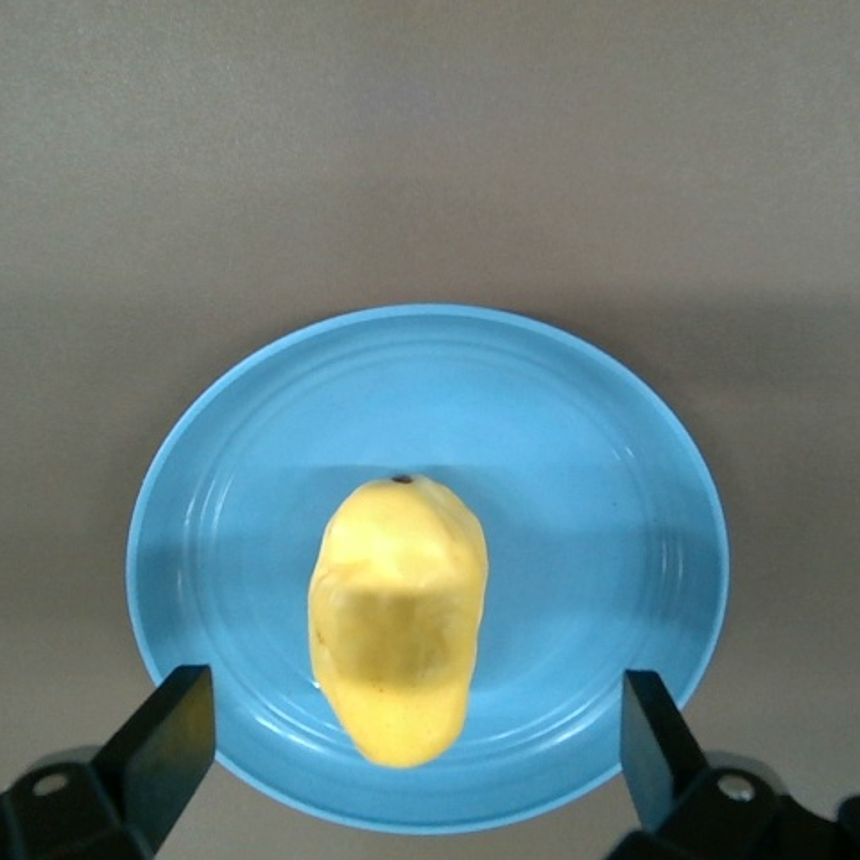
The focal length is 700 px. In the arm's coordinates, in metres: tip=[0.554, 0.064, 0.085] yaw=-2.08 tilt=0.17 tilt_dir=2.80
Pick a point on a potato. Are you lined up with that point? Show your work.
Potato: at (398, 615)
Spot straight below the gripper: (427, 619)
Gap right in the image ~ -0.008 m
Gap up in the image ~ 0.001 m
Image right, in the arm's axes = (cos(yaw), sin(yaw)) = (cos(-2.08), sin(-2.08)) = (-0.487, -0.873)
Image up, in the arm's axes = (-sin(yaw), cos(yaw)) = (0.873, -0.487)
Move = gap right * image right + gap up * image up = -0.008 * (-0.487, -0.873) + 0.001 * (0.873, -0.487) = (0.005, 0.006) m
New position = tip + move = (0.554, 0.064) + (0.005, 0.006) = (0.559, 0.070) m
Distance to move = sqrt(0.005**2 + 0.006**2) = 0.008 m
Lined up (within 0.02 m)? 0.008 < 0.02, so yes
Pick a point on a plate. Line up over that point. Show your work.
Plate: at (610, 464)
Spot straight below the gripper: (427, 619)
Gap right in the image ~ 0.061 m
Gap up in the image ~ 0.027 m
Image right, in the arm's axes = (cos(yaw), sin(yaw)) = (cos(-2.08), sin(-2.08)) = (-0.487, -0.873)
Image up, in the arm's axes = (-sin(yaw), cos(yaw)) = (0.873, -0.487)
Move = gap right * image right + gap up * image up = 0.061 * (-0.487, -0.873) + 0.027 * (0.873, -0.487) = (-0.006, -0.066) m
New position = tip + move = (0.554, 0.064) + (-0.006, -0.066) = (0.548, -0.002) m
Distance to move = sqrt((-0.006)**2 + (-0.066)**2) = 0.066 m
Lined up already (within 0.02 m)? 0.066 >= 0.02, so no
